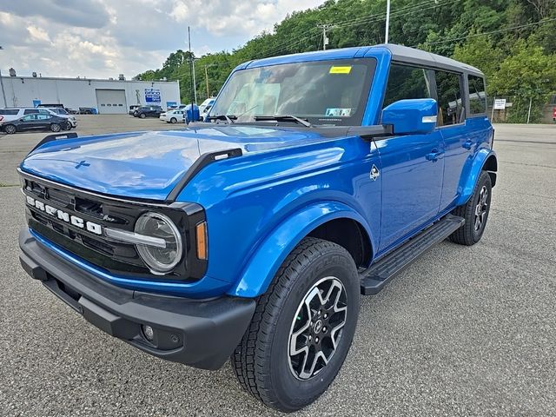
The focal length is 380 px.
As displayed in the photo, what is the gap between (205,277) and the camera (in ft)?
5.14

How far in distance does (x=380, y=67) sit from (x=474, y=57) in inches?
1753

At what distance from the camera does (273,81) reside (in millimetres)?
3156

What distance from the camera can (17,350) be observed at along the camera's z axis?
251 cm

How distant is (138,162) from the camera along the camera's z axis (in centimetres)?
180

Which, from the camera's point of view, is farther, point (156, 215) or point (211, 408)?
point (211, 408)

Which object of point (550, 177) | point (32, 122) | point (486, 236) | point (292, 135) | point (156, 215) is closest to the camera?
point (156, 215)

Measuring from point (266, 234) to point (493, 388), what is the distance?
5.37 ft

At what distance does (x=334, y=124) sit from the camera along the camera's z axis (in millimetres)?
2633

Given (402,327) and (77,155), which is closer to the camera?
(77,155)

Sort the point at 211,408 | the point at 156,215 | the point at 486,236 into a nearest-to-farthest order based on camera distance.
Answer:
the point at 156,215
the point at 211,408
the point at 486,236

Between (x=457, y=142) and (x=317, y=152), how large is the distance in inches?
87.6

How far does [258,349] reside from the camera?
69.0 inches

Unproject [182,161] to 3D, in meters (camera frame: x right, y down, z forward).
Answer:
(-0.45, -0.22, 1.77)

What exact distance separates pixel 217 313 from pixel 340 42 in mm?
60291

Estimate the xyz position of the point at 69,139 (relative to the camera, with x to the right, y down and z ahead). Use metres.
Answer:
(-1.48, -0.49, 2.68)

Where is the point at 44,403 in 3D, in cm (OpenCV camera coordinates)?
(-126, 105, 205)

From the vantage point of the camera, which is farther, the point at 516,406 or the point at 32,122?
the point at 32,122

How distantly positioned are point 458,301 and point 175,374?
233cm

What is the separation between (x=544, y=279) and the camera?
3602mm

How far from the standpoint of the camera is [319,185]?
198 centimetres

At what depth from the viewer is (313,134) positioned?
2.40m

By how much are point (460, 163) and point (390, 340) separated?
207cm
